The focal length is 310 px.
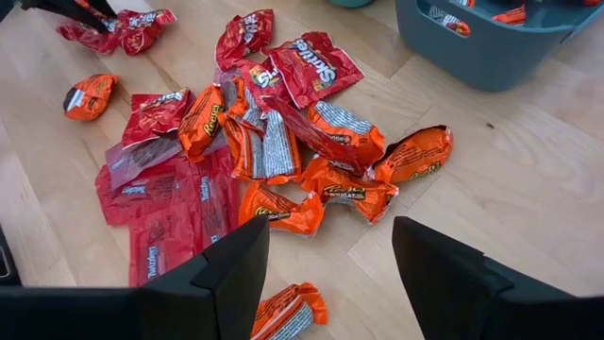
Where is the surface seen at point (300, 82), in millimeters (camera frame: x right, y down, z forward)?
(-2, -80, 277)

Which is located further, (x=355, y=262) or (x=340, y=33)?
(x=340, y=33)

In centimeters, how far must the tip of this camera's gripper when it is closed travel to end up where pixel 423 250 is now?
3.4

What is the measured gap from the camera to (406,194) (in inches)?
9.24

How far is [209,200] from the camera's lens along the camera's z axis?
26.0 centimetres

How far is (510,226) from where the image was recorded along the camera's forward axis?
0.691ft

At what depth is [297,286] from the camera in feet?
0.685

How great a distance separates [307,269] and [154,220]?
0.462 ft

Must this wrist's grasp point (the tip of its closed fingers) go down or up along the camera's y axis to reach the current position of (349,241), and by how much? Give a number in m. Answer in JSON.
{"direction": "down", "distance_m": 0.034}

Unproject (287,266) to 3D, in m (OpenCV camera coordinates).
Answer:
(-0.012, 0.073, 0.234)

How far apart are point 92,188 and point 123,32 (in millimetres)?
197

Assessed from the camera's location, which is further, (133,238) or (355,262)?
(133,238)

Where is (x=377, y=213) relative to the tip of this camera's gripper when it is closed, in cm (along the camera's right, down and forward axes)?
(4.2, 1.2, 10.7)

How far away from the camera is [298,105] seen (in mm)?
272

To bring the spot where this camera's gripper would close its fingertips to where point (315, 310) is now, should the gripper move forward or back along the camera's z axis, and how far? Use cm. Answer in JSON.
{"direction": "forward", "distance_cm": 9.9}

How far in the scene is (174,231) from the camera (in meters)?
0.256

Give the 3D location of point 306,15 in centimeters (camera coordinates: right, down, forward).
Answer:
(0.3, -17.0, 33.2)

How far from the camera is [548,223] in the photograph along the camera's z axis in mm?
206

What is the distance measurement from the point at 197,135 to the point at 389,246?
0.611ft

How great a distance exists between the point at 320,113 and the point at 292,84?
1.75 inches

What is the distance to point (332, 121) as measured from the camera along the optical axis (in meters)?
0.254

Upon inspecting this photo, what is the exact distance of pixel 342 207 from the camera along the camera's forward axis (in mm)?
242

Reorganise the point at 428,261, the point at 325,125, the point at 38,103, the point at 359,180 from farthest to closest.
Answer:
1. the point at 38,103
2. the point at 325,125
3. the point at 359,180
4. the point at 428,261

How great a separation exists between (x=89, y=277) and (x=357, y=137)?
0.263 metres

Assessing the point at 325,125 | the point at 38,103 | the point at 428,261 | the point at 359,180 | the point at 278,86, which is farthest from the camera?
the point at 38,103

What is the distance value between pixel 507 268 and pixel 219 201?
0.224m

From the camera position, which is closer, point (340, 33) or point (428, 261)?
point (428, 261)
